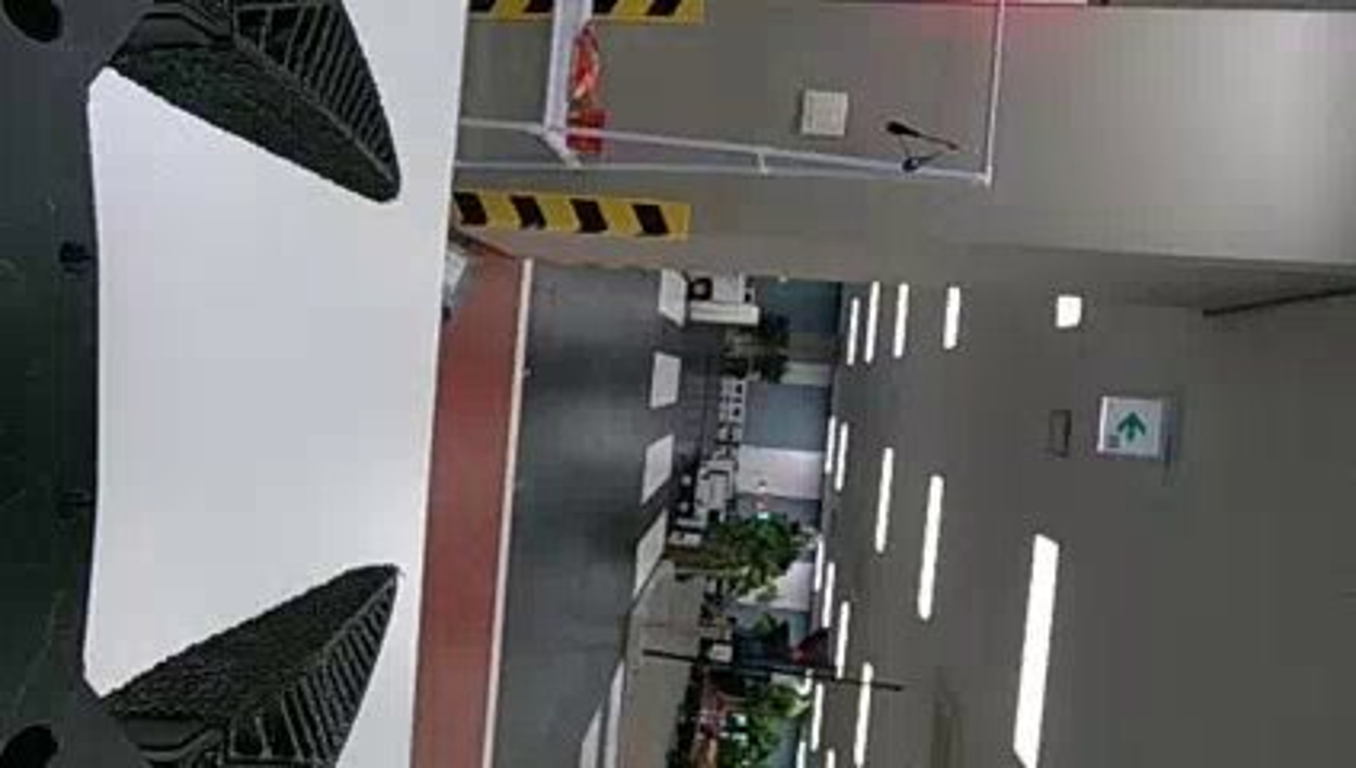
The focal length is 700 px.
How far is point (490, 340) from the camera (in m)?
2.859
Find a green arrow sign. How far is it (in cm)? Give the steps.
Position in the image: (1130, 427)
Endpoints: (1098, 424), (1165, 429)
Size in the image = √((1165 - 1098)² + (429 - 424)²) = 67 px
Actual size ≈ 25.6 cm
Distance = focal length × actual size / size in the image = 700 × 25.6 / 67 = 267.5 cm
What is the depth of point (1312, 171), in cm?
181.4
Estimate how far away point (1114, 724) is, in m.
2.994
